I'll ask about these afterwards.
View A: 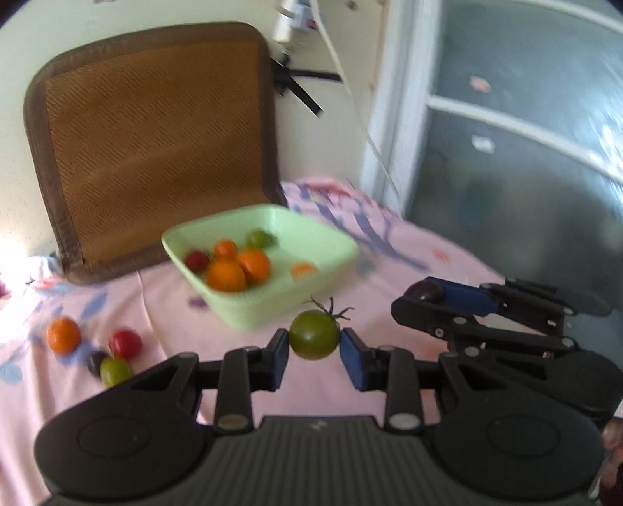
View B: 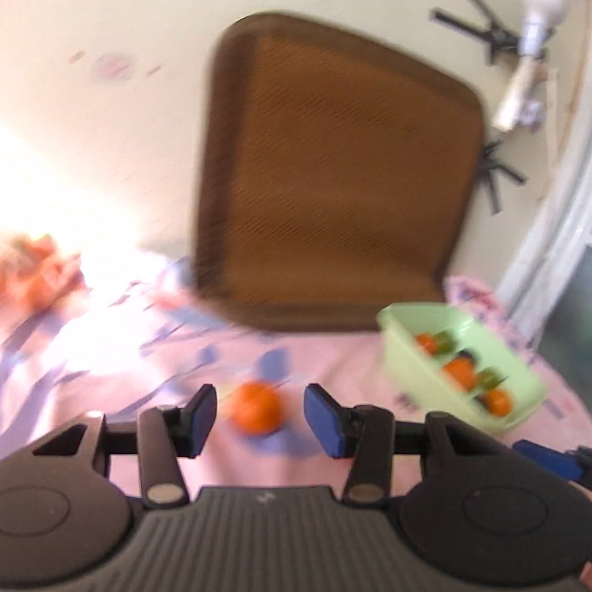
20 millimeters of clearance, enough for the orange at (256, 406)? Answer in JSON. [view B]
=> {"answer": false}
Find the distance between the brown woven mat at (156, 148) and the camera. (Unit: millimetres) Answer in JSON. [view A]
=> {"answer_mm": 335}
